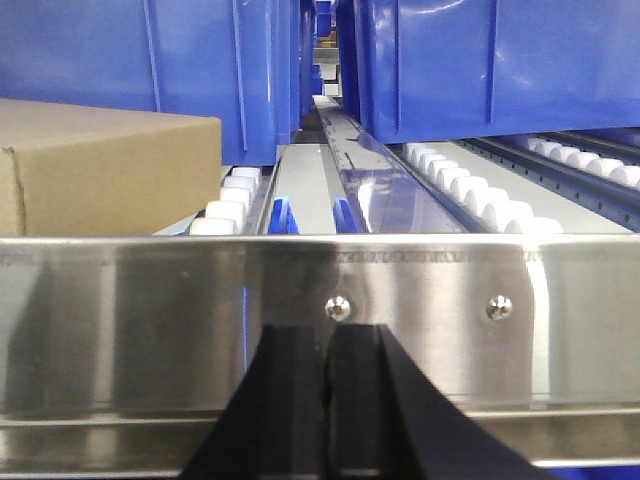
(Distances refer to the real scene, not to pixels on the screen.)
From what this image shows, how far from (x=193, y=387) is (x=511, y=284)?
0.399ft

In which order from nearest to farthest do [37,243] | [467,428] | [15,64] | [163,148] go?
[467,428] → [37,243] → [163,148] → [15,64]

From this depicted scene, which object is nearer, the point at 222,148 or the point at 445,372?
the point at 445,372

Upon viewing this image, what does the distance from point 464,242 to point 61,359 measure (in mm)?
149

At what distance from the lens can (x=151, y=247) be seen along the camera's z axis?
0.560 feet

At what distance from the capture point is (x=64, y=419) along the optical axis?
0.596 ft

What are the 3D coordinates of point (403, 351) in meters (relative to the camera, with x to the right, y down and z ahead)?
(0.017, 0.025, 0.098)

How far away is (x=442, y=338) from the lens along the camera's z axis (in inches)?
7.20

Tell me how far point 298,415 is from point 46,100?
392 millimetres

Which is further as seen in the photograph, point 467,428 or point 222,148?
point 222,148

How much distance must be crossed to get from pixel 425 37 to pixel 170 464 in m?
0.47

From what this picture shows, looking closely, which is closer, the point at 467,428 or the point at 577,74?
the point at 467,428

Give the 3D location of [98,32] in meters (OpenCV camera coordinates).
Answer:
(-0.165, -0.143, 0.372)

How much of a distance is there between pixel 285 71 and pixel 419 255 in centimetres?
30.5

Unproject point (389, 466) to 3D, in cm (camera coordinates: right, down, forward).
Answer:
(1.0, 3.4, 7.1)

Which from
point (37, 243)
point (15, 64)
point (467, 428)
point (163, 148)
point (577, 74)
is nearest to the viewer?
point (467, 428)

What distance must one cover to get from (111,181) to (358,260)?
0.13 m

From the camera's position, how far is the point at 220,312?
0.581ft

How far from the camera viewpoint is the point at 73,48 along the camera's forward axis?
37.8cm

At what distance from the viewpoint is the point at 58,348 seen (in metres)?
0.17

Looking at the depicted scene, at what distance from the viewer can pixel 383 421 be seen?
80 mm

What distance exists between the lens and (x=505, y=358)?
18.7cm

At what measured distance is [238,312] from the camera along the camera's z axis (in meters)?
0.18
